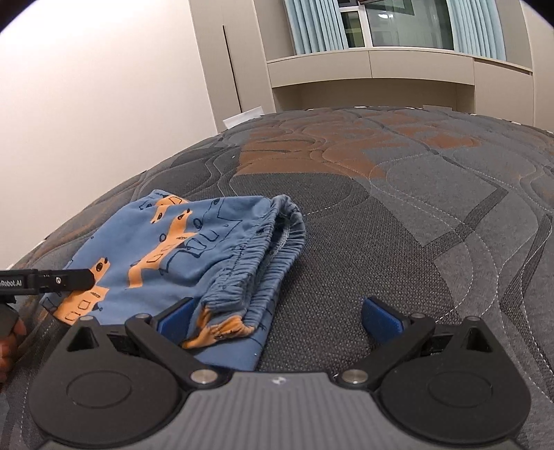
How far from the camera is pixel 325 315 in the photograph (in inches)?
5.82

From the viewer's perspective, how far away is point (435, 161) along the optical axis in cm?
35.1

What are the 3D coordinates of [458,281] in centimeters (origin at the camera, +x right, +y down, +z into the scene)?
(12.8, 3.0, 15.0)

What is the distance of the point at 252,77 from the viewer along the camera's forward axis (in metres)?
1.54

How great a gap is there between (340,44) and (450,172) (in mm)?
1875

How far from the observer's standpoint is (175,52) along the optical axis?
1.36 metres

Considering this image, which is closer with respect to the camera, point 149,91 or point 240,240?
point 240,240

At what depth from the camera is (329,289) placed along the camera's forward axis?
0.17 m

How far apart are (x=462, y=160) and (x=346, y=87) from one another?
1.72 meters

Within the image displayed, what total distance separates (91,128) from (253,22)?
4.099 ft

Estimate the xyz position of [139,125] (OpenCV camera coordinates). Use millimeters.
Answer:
(-876, -714, 1298)

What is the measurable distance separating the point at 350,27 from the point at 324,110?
4.687 feet

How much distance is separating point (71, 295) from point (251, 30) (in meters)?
1.88

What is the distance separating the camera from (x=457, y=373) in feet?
0.16

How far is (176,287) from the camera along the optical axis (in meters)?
0.16

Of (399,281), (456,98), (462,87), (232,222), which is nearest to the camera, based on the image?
(399,281)

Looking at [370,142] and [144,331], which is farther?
[370,142]

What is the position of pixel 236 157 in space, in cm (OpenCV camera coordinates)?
(-9.4, -17.7, 52.2)

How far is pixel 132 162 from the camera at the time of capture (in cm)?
132.2

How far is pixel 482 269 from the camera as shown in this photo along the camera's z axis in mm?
154

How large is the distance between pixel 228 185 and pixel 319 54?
143.3 cm

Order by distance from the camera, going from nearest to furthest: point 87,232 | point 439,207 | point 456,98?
point 439,207 → point 87,232 → point 456,98

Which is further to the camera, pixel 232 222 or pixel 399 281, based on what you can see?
pixel 232 222
